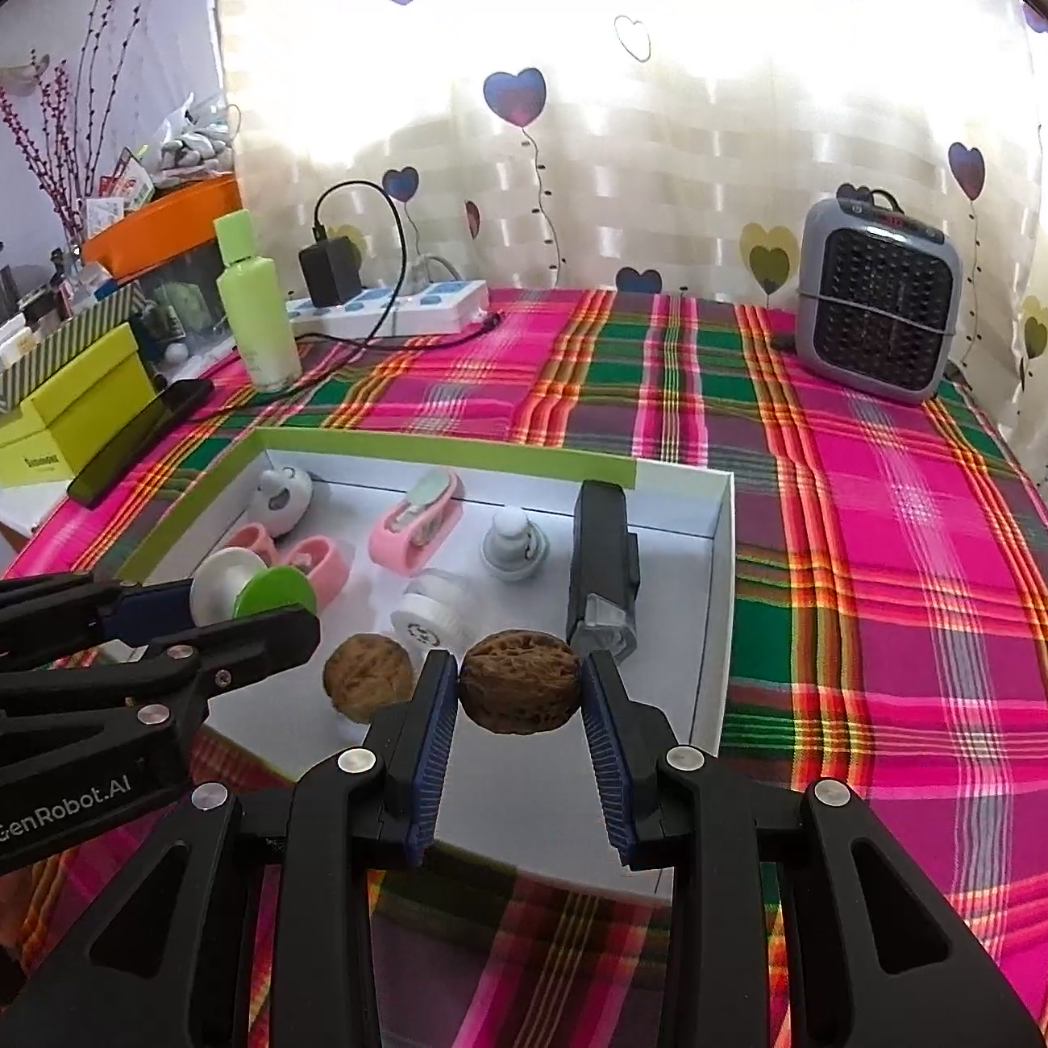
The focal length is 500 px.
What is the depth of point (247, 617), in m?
0.120
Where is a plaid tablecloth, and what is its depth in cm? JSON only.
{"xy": [920, 565], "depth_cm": 16.9}
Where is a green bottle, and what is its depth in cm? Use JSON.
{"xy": [255, 303], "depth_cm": 30.6}
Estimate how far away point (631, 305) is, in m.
0.397
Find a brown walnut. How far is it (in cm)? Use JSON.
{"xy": [519, 682], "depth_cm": 11.1}
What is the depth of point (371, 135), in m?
0.398
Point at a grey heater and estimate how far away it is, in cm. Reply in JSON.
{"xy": [875, 299], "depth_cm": 22.3}
